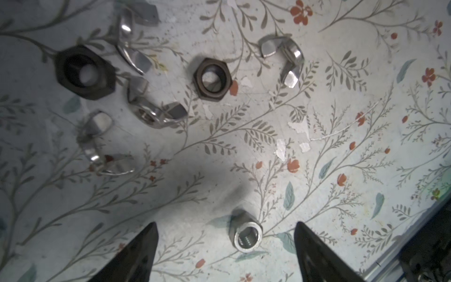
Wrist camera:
Is the dark hex nut at pixel 75,57 on the left or right of the gripper as seen in the photo?
Answer:
left
How far is the dark hex nut at pixel 75,57 in front of your fingers, counting only the gripper's forward direction, in millimetres?
Answer:
31 mm
Relative to the claw's center line in the wrist camera, how far up or down is the dark hex nut at pixel 75,57, in millimetres?
Answer:
up by 87 mm
